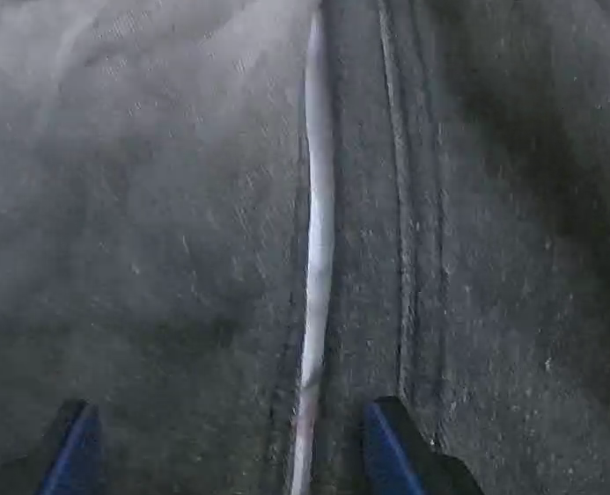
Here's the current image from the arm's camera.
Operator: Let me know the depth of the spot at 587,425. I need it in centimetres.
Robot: 12.0cm from the camera.
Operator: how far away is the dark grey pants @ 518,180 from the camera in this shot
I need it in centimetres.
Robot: I'd estimate 14.0cm.
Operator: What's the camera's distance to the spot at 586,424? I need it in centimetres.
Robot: It's 12.0cm away.
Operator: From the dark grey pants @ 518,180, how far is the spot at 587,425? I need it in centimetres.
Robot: 6.7cm
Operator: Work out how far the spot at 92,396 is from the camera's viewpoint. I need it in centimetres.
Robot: Roughly 12.9cm.
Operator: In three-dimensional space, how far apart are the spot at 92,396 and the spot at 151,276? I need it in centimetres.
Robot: Approximately 3.6cm.
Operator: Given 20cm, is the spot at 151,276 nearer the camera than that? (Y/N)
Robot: Y
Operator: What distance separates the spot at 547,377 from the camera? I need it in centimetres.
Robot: 12.4cm, roughly.
